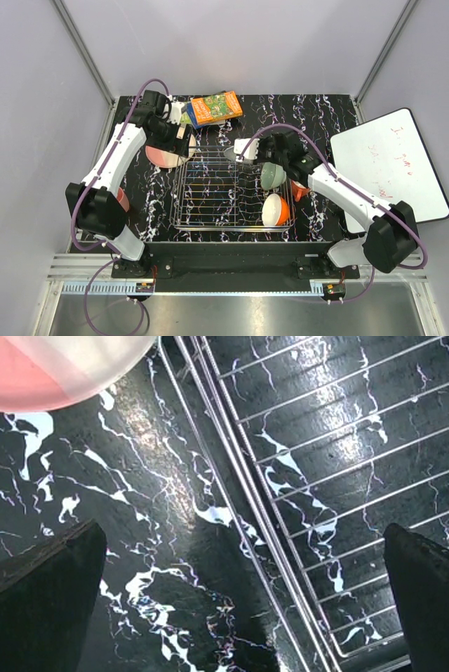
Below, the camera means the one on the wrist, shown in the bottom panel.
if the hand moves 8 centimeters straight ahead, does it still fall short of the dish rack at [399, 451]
yes
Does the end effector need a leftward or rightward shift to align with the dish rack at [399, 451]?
right
